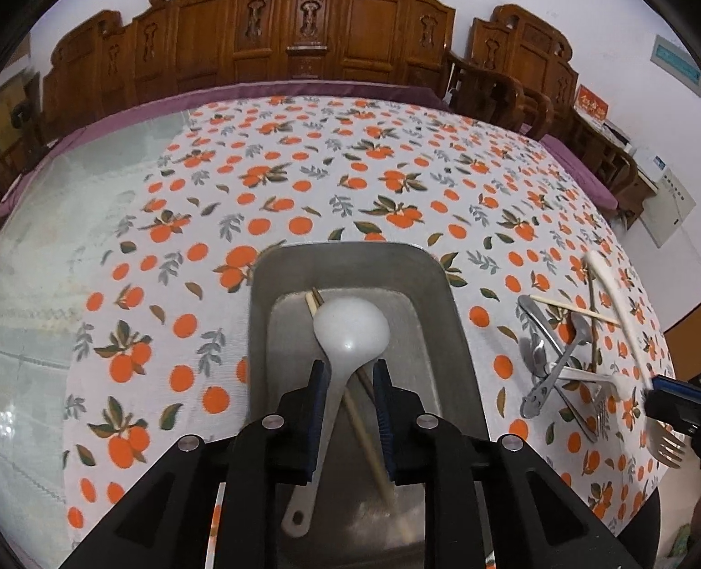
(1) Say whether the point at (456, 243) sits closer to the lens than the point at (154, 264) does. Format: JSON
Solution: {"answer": false}
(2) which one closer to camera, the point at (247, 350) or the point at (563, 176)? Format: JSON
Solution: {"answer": "point at (247, 350)"}
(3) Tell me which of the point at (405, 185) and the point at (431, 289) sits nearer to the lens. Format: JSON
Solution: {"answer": "point at (431, 289)"}
